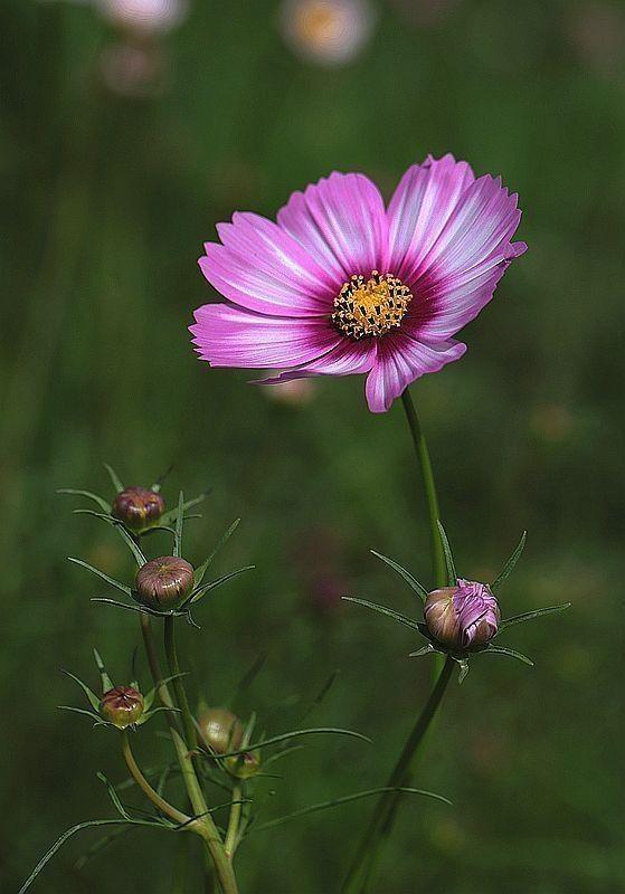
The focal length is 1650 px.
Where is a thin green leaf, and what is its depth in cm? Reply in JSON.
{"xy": [348, 799], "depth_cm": 30.7}
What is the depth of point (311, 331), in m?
0.364
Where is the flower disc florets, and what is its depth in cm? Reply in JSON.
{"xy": [370, 305], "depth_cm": 36.0}
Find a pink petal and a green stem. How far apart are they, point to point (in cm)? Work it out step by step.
Pink petal: pixel (258, 338), depth: about 35.1 cm
Green stem: pixel (428, 490), depth: about 31.1 cm
Offset in the image plane: about 4.6 cm
Depth offset = 35.1 - 31.1 = 4.0 cm
Distance = sqrt(offset in the image plane^2 + depth offset^2) = sqrt(4.6^2 + 4.0^2) = 6.1 cm
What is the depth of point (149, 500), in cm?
32.8
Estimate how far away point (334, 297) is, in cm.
37.6
